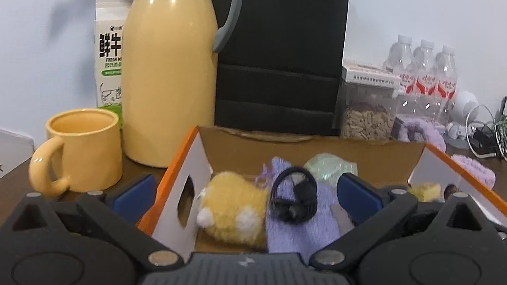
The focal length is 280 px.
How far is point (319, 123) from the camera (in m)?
0.494
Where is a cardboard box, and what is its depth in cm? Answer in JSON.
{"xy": [207, 151], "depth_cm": 35.1}
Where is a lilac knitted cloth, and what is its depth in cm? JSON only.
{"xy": [305, 238], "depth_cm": 18.8}
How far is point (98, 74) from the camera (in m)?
0.433
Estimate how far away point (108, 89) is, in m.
0.445
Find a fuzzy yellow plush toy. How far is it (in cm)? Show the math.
Position in the image: (233, 206)
Opposite edges: (200, 201), (265, 214)
Span in pixels = sqrt((265 - 200)**2 + (214 - 201)**2) = 66 px
True span ~ 5.2 cm
Depth = focal length * true span / span in pixels = 280 * 5.2 / 66 = 22.1 cm
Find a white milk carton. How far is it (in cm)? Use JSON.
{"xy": [110, 12], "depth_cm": 42.7}
